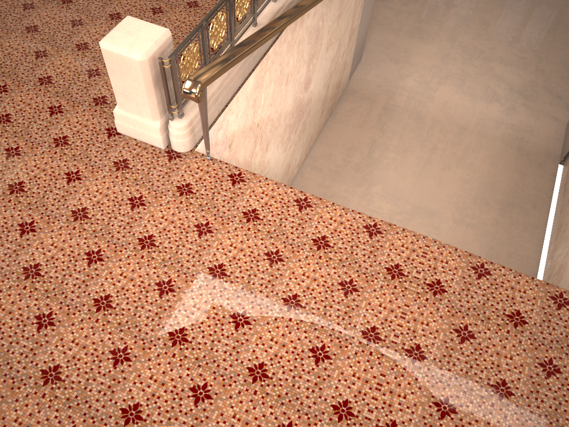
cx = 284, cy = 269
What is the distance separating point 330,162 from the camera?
8018mm

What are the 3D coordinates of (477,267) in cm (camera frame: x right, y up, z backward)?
(139, 1, -354)

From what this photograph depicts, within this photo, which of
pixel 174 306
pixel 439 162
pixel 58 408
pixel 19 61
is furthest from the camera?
pixel 439 162

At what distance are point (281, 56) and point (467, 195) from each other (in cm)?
415

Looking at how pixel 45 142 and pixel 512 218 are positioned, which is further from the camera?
pixel 512 218

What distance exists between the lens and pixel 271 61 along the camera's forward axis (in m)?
4.85

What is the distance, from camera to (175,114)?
383 centimetres

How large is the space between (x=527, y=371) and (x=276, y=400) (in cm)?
162

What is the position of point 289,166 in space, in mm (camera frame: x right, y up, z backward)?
(69, 1515, -7190)

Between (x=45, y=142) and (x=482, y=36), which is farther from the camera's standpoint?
(x=482, y=36)

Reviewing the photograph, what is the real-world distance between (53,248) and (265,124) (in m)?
2.83

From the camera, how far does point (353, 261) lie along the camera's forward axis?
352cm

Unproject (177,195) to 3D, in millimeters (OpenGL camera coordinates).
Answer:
(-816, 562, -3734)

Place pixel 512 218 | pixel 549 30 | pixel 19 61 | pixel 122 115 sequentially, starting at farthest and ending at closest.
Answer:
pixel 549 30, pixel 512 218, pixel 19 61, pixel 122 115

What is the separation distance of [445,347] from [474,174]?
5.67 meters

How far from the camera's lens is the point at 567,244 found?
6.66 m

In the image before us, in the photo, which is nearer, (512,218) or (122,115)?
(122,115)

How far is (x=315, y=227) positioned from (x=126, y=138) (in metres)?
1.74

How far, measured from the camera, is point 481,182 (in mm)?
7972

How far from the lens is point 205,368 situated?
10.0 ft

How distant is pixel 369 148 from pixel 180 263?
5.64 meters

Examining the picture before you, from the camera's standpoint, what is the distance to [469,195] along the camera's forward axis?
7.82 meters

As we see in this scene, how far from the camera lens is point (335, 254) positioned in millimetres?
3538
